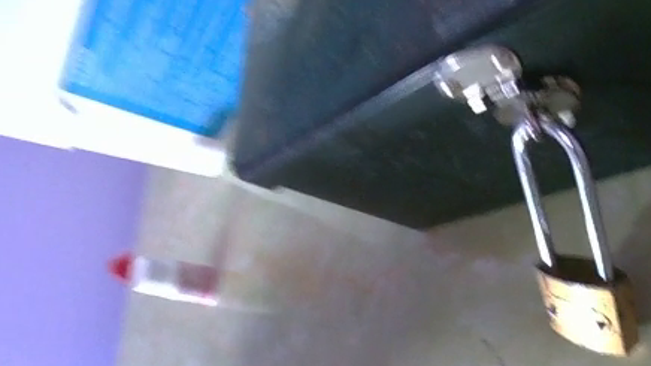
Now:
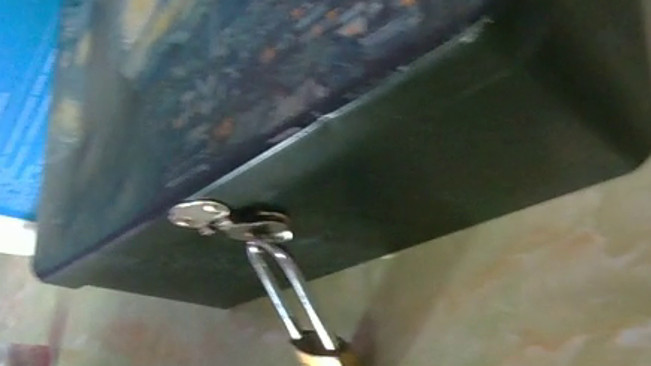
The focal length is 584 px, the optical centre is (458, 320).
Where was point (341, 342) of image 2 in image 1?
[615, 271]
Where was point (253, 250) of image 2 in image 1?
[521, 135]
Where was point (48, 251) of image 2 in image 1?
[251, 141]
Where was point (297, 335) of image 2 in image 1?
[548, 258]
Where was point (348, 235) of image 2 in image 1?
[640, 126]
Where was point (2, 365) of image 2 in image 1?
[171, 282]
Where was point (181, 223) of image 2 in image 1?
[444, 87]
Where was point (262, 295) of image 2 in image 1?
[472, 214]
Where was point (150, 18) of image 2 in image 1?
out of view
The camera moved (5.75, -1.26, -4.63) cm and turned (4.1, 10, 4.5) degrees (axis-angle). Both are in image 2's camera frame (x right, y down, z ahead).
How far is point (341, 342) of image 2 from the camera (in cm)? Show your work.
In image 1: (615, 271)
Lens distortion: small
Without the rotation = (615, 271) rotated by (-4.1, -10, -4.5) degrees = (507, 306)
Parallax in x = 507 − 341 = 166 px
Pixels from centre = 507 − 458 = 49 px
Depth = (focal length × move right − pixels from centre × move ahead) / parallax = (584 × 5.75 − 49 × (-4.63)) / 166 = (3358 − (-226.87)) / 166 = 3584.87 / 166 = 21.6 cm
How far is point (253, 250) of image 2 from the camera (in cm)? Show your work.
In image 1: (521, 135)
Lens distortion: small
Without the rotation = (521, 135) rotated by (-4.1, -10, -4.5) degrees = (406, 180)
Parallax in x = 406 − 253 = 153 px
Pixels from centre = 406 − 458 = -52 px
Depth = (focal length × move right − pixels from centre × move ahead) / parallax = (584 × 5.75 − (-52) × (-4.63)) / 153 = (3358 − 240.76) / 153 = 3117.24 / 153 = 20.4 cm
